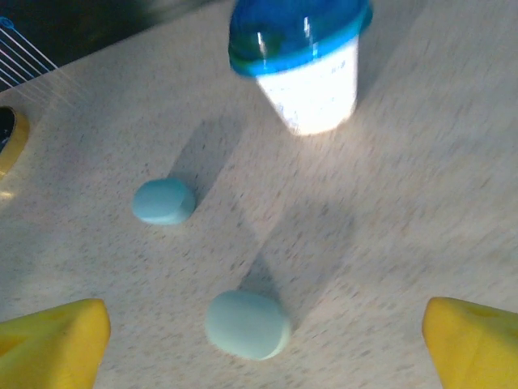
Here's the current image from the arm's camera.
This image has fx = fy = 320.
Provide the 3D position vector of the bluer pebble in the camera's frame, axes x right, y up, z backward, in cm.
Answer:
(-8.6, -0.3, -28.3)
